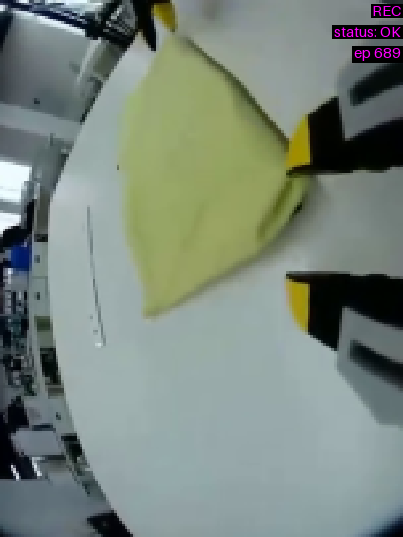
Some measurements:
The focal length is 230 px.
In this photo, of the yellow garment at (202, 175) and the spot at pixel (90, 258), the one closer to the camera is the yellow garment at (202, 175).
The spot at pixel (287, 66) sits 0.133 m from the camera.
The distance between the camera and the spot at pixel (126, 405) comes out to 0.317 m.
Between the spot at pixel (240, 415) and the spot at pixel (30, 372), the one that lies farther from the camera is the spot at pixel (30, 372).
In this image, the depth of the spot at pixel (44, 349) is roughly 3.678 m.
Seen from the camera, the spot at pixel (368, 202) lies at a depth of 0.110 m.
